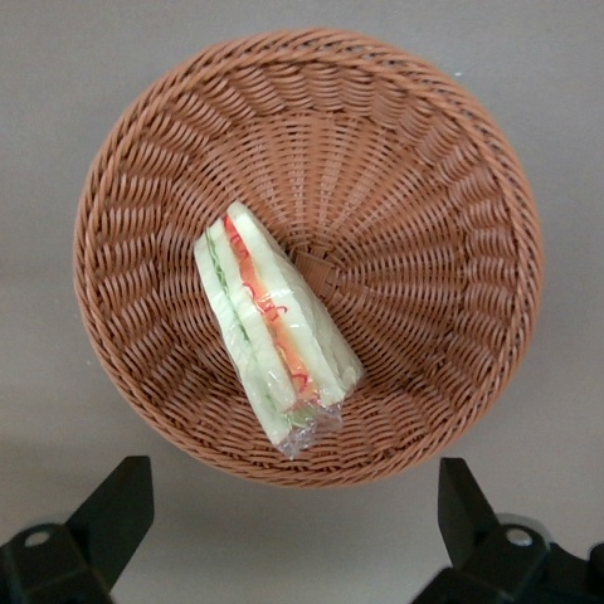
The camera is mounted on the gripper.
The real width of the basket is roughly 29 centimetres.
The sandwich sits 27 centimetres from the camera.
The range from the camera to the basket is 34 centimetres.
